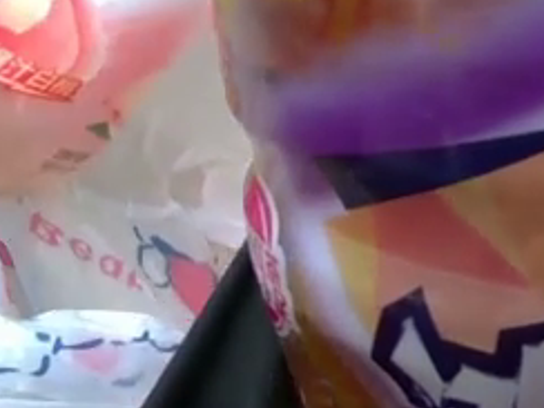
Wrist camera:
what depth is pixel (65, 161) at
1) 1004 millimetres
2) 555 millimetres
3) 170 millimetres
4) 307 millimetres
4)
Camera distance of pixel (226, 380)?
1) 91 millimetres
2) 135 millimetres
1)
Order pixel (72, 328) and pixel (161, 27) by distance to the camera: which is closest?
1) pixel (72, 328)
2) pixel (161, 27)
1)
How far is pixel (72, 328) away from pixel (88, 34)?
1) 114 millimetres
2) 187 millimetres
1)
